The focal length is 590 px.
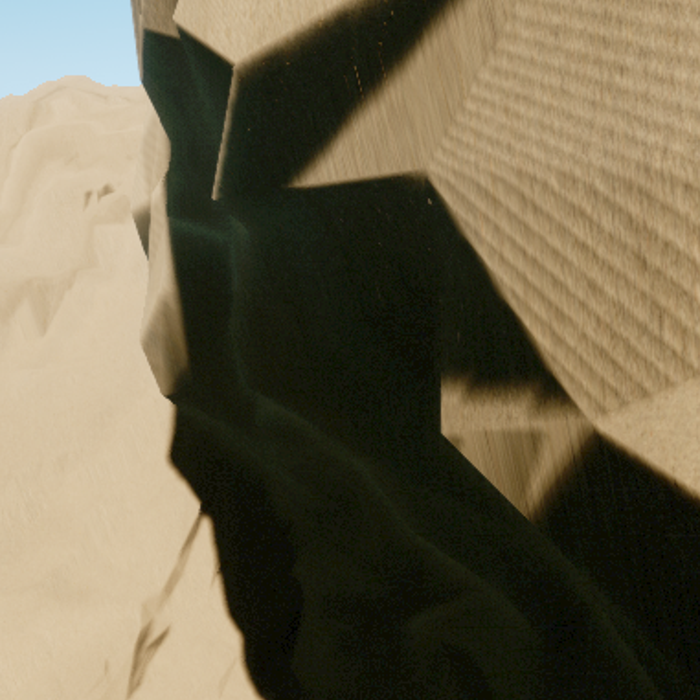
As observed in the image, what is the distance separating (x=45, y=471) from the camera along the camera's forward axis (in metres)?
8.90

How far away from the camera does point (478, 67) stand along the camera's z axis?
140 centimetres

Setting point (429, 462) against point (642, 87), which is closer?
point (642, 87)

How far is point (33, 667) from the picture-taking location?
8.30 meters

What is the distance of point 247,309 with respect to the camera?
3.23 metres

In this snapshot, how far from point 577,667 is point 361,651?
16.2 feet

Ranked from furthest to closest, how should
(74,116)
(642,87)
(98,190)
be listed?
1. (74,116)
2. (98,190)
3. (642,87)

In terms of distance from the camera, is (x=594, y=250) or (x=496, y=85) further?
(x=496, y=85)

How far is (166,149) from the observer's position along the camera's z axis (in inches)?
229

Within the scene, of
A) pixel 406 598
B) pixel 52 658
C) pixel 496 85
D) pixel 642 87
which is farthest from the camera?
pixel 52 658

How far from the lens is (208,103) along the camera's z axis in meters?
2.60

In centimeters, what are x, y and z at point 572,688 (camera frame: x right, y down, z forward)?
(103, 154, 274)

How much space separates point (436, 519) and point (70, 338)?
8345 millimetres

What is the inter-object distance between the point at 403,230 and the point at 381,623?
577 cm

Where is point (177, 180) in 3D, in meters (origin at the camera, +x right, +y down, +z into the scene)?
(-1.18, -1.18, 4.10)

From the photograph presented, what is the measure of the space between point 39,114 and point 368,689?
11.6 m

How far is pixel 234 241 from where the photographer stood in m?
3.49

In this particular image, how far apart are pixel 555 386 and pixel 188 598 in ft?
31.8

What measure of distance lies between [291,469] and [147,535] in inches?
132

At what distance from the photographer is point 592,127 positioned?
115 cm

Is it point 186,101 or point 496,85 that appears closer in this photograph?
point 496,85

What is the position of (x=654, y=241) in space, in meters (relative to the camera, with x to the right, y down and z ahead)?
(0.60, -0.21, 1.09)

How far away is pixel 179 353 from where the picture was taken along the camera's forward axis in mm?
6635
